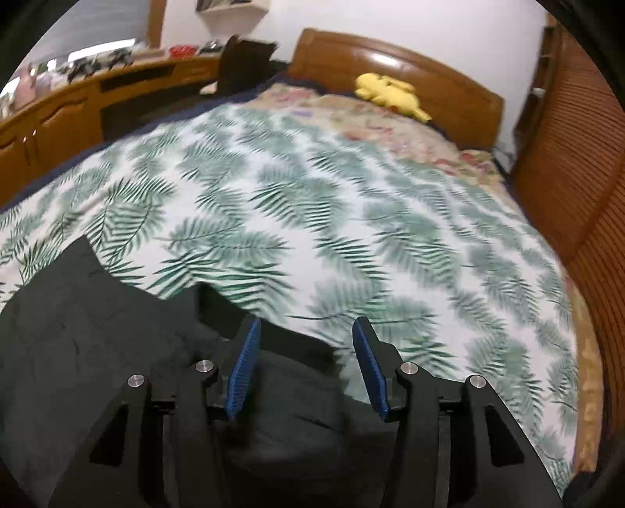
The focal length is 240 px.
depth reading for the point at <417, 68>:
1029 millimetres
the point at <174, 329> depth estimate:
170 millimetres
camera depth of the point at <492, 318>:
270 millimetres
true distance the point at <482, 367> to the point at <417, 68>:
1636 millimetres
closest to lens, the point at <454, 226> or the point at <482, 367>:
the point at <482, 367>
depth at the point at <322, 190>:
417 millimetres
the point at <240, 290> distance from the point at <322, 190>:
250 millimetres
